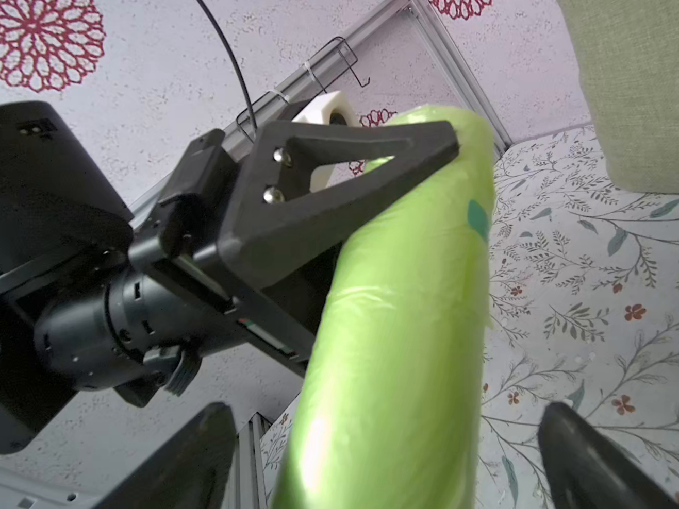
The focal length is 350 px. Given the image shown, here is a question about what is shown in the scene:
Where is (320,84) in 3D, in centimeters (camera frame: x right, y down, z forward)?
(-3.1, -29.3, 62.3)

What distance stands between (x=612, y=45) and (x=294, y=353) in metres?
0.328

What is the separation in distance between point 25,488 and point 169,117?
1.523 feet

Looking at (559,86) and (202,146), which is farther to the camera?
(559,86)

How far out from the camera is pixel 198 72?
592 mm

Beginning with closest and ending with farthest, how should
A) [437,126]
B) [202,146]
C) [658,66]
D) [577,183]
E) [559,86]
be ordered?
[437,126]
[202,146]
[658,66]
[577,183]
[559,86]

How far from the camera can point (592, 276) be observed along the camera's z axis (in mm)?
325

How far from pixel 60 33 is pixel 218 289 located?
63.0 cm

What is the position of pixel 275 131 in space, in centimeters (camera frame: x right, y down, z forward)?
(-2.4, -4.6, 13.7)

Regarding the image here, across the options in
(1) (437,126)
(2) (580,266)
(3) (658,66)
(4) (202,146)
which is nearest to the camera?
(1) (437,126)

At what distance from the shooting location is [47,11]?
0.535 metres

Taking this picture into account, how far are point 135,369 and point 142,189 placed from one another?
0.497 meters

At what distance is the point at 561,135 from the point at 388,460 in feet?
2.209

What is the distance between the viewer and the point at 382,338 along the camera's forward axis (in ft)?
0.306

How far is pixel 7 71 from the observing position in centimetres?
53.4

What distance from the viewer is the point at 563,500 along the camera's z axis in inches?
3.19

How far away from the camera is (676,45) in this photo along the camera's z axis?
20.2 centimetres

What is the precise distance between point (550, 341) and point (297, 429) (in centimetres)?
30.8

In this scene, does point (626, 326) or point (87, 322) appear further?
point (626, 326)

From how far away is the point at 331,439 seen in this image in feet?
0.281

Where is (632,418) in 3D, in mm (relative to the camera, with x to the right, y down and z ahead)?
(206, 107, 225)

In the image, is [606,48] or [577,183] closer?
[606,48]

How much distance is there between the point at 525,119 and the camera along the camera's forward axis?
672 millimetres
